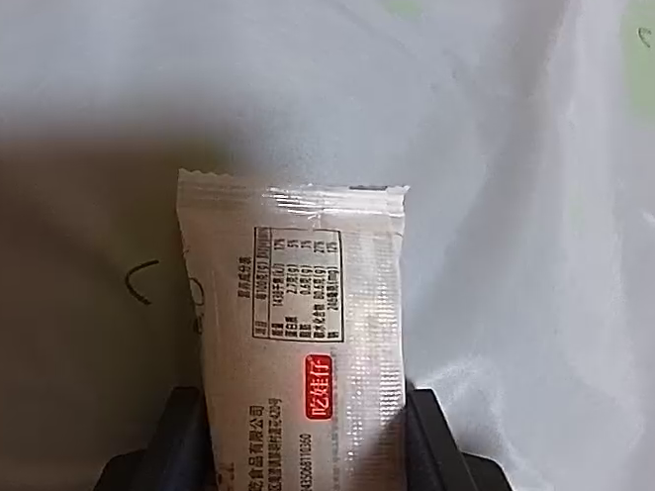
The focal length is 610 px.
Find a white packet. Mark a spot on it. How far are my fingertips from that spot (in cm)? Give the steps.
Where the fingertips would meet: at (305, 410), depth ≈ 12.9 cm
White packet: at (291, 268), depth ≈ 11.7 cm
Ahead = object depth - fingertip depth = 11.7 - 12.9 = -1.2 cm
Right of the fingertips ≈ -0.3 cm
Down from the fingertips ≈ -3.2 cm
Total distance = sqrt(ahead^2 + right^2 + down^2) = sqrt((-1.2)^2 + (-0.3)^2 + (-3.2)^2) = 3.4 cm
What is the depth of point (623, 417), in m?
0.131
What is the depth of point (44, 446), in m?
0.108
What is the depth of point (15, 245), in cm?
12.3
